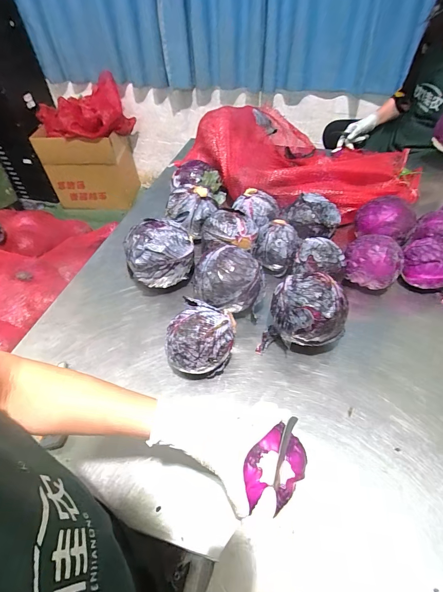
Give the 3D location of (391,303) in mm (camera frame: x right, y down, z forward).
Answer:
(378, 18, 696)

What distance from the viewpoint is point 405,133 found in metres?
1.354

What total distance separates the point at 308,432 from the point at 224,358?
0.591 feet

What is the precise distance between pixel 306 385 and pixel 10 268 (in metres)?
0.836

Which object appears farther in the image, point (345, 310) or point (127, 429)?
point (345, 310)

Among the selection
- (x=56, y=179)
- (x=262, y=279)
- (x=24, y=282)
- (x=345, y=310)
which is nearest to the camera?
(x=345, y=310)

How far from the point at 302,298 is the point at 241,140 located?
602 millimetres

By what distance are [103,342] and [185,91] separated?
1.821 metres

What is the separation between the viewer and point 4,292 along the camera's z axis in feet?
2.706

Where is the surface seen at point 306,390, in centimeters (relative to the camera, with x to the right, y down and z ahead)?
(15.1, 16.8, 55.6)

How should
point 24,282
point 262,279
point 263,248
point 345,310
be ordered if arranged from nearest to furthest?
point 345,310 → point 262,279 → point 263,248 → point 24,282

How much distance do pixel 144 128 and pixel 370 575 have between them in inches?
94.57

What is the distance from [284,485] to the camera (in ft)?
1.210

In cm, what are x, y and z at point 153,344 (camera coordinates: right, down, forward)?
(-13.6, 9.7, 63.0)

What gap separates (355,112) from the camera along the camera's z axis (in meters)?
1.894

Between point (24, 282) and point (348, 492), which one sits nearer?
point (348, 492)

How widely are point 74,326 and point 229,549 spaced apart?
1.703ft

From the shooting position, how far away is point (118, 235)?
874mm

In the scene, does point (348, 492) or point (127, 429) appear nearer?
point (127, 429)

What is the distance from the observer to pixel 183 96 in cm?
192.6

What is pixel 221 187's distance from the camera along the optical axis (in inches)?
36.14

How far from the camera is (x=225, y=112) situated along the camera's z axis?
0.937 m

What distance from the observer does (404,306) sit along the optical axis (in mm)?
689
